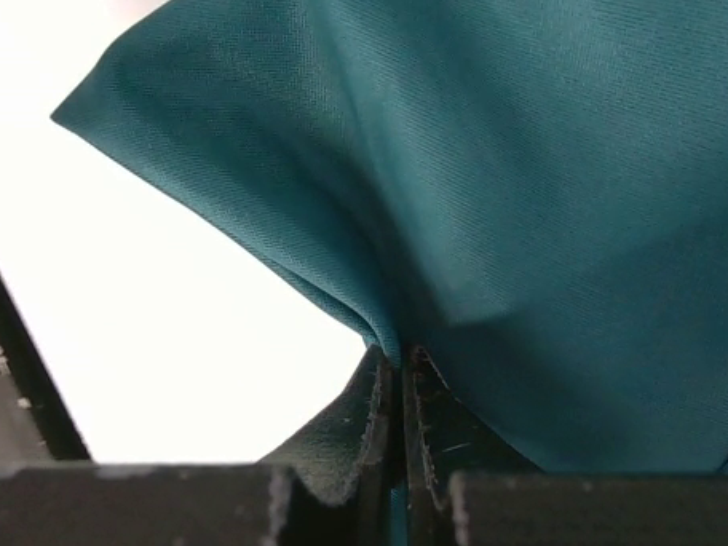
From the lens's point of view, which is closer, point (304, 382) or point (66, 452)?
point (304, 382)

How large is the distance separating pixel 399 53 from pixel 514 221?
41mm

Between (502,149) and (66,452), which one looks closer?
(502,149)

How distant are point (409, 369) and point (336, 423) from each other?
0.030m

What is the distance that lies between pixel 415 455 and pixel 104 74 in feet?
0.343

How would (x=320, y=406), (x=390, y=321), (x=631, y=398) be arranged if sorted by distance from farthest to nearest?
1. (x=320, y=406)
2. (x=390, y=321)
3. (x=631, y=398)

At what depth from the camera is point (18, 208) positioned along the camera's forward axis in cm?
27.6

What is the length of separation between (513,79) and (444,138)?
0.058 ft

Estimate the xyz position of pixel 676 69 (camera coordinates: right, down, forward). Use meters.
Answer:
(0.053, -0.035, 0.103)

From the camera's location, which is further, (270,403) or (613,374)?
(270,403)

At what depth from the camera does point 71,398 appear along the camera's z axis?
29.8cm

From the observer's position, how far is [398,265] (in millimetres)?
144

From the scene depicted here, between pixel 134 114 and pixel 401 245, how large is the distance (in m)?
0.063

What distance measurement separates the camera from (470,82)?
0.124 m

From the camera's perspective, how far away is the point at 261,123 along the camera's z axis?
14.0 cm

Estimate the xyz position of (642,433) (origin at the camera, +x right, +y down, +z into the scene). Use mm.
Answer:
(57, 33, 122)

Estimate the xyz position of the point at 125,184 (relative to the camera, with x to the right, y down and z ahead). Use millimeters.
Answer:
(-82, -31, 221)

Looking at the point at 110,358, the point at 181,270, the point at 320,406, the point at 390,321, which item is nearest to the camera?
the point at 390,321

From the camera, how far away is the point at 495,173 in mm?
125

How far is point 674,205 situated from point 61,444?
0.314 meters

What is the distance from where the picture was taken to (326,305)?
144mm

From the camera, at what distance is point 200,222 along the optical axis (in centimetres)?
20.1

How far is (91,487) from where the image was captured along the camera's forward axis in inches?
1.37
